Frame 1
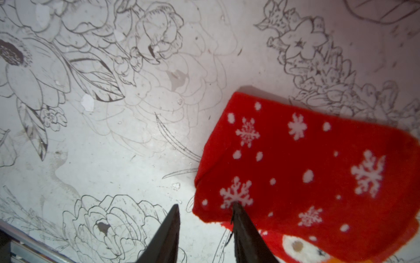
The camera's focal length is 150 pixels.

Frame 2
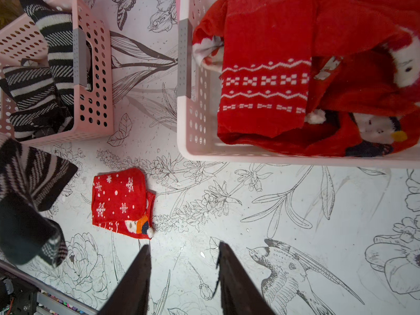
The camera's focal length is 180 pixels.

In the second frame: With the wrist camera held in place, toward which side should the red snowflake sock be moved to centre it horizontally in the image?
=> Right.
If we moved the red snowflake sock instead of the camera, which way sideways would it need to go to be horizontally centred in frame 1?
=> Left.
